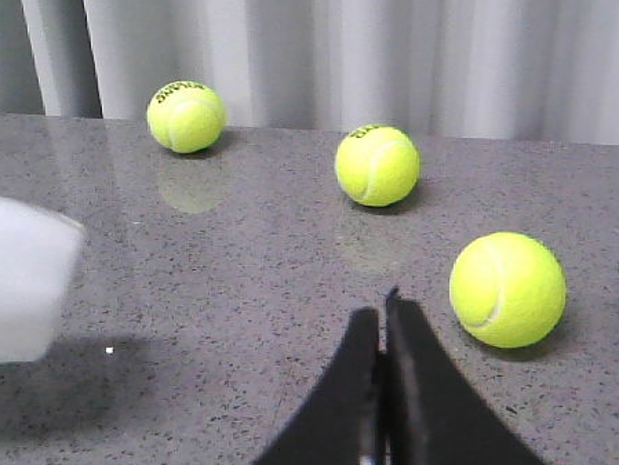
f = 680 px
**Would you say the tennis ball at pixel <506, 278> is wider than 5 cm? Reply YES or NO.**
YES.

**depth of the tennis ball at pixel <506, 278>
[cm] Tell me briefly.**
The tennis ball at pixel <506, 278> appears at a camera distance of 37.4 cm.

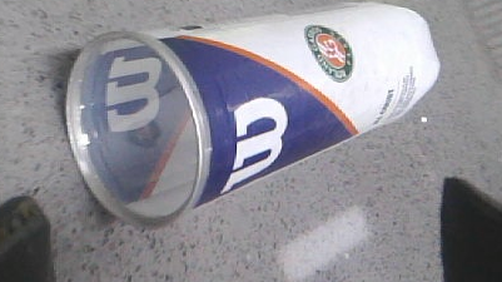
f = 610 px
**Would you say the can is wider than 9 cm? Reply YES or NO.**
NO.

**depth of the can
[cm] Tell me briefly.**
The can appears at a camera distance of 22.2 cm.

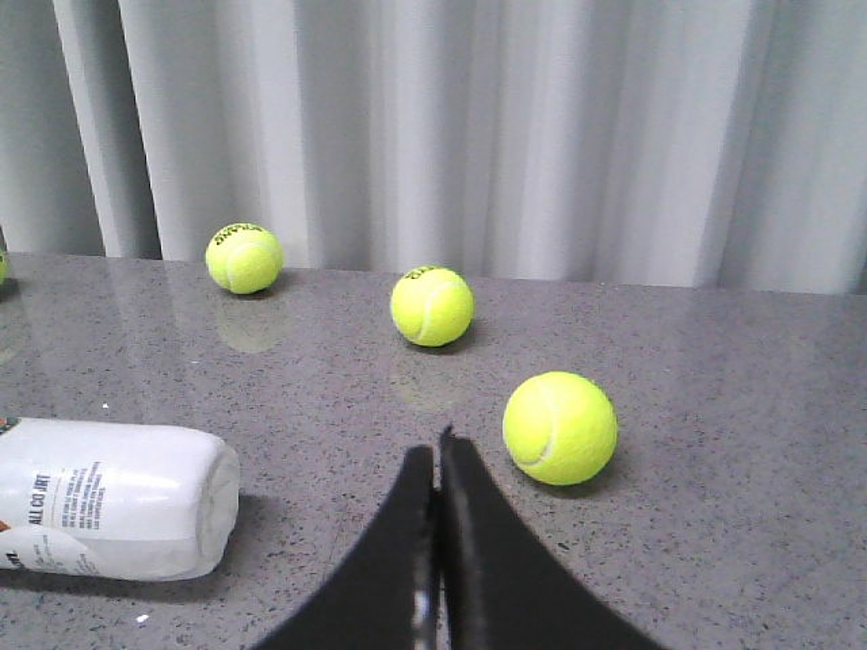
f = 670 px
**depth of the tennis ball at pixel <558, 419>
[cm] Tell me briefly.**
The tennis ball at pixel <558, 419> appears at a camera distance of 37.4 cm.

